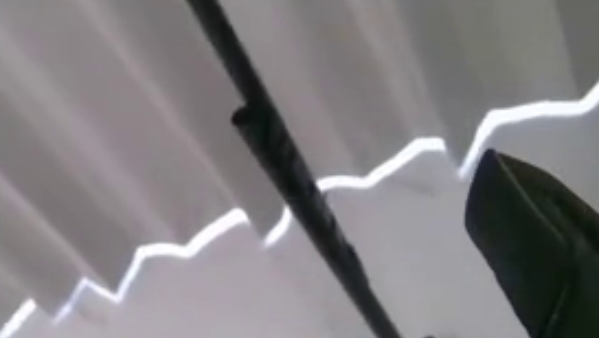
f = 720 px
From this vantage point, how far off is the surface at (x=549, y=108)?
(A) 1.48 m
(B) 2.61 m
A
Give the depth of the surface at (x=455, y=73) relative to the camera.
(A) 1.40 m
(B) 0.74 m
A
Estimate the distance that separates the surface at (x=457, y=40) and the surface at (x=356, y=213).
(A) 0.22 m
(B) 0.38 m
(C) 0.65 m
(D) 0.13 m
B
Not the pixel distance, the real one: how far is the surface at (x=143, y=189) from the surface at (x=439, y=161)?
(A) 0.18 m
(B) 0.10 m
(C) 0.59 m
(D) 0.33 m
C
